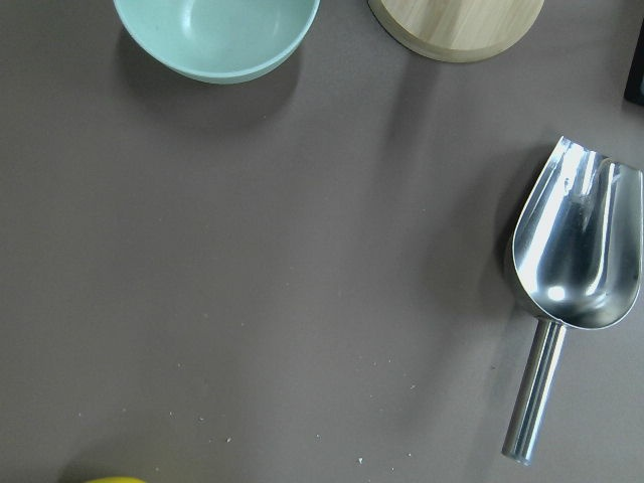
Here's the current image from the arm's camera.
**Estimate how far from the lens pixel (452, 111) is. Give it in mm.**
361

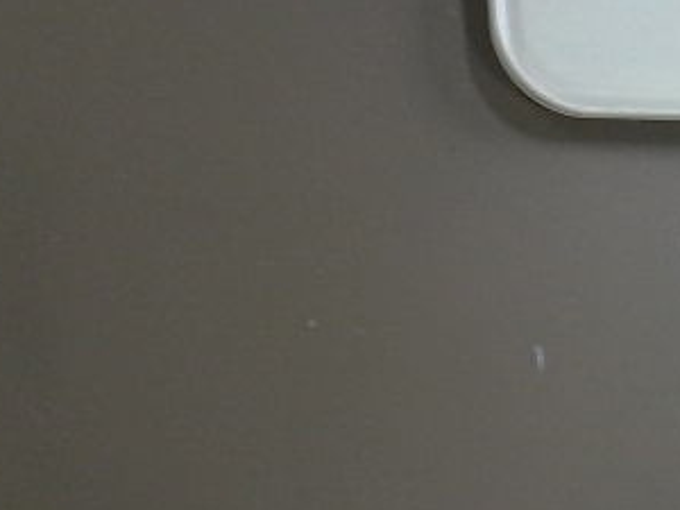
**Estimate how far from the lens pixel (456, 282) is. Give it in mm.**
385

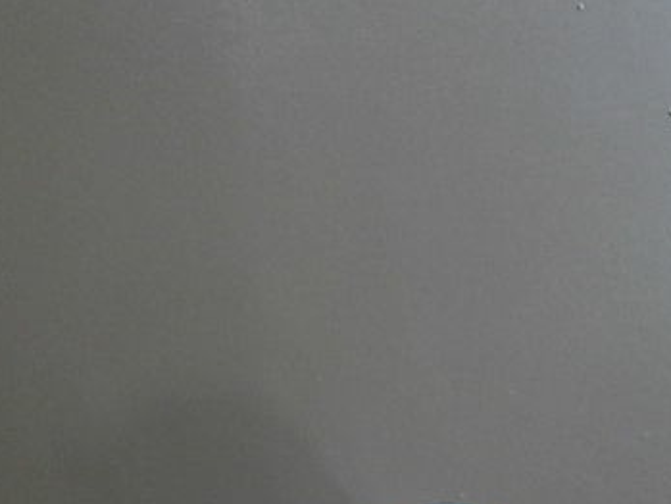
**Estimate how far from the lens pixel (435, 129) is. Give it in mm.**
319

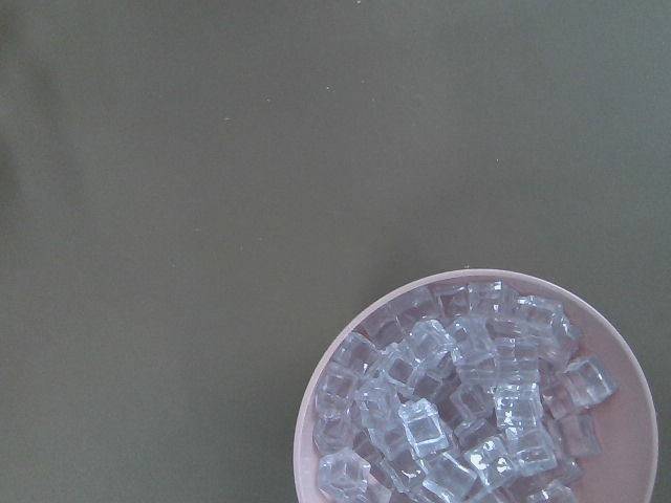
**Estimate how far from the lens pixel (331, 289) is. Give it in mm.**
356

